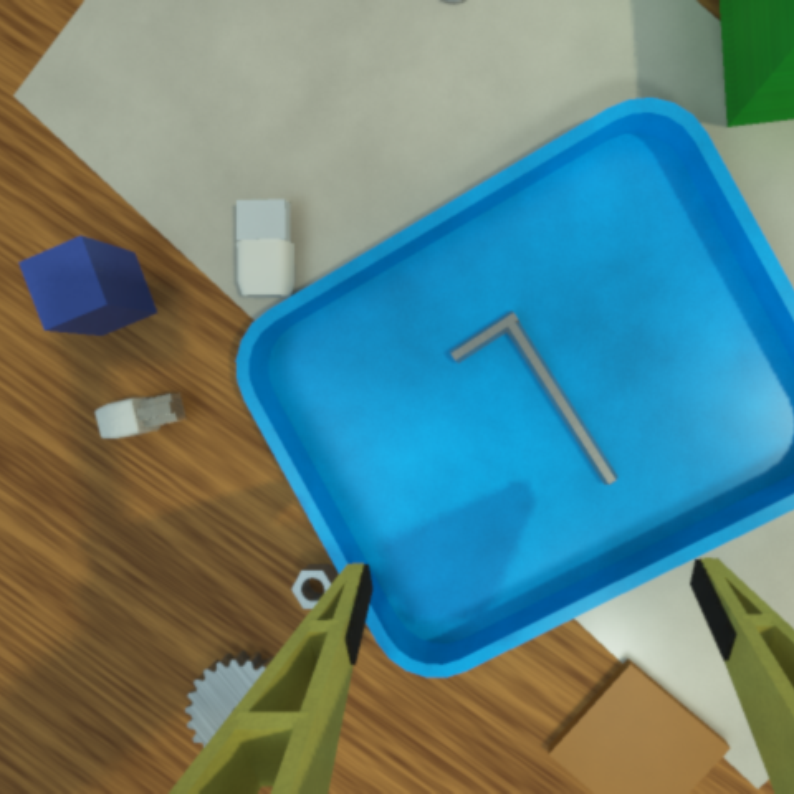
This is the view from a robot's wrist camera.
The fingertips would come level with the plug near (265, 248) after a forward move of 4.4 in.
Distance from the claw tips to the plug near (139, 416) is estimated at 7.0 in.
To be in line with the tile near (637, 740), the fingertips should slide 2.0 in right.
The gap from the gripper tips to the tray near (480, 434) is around 3.2 in.
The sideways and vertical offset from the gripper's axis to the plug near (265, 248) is 4.0 in left and 2.4 in up.
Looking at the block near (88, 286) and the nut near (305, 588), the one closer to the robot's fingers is the nut.
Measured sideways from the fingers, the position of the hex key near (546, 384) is 0.5 in right.
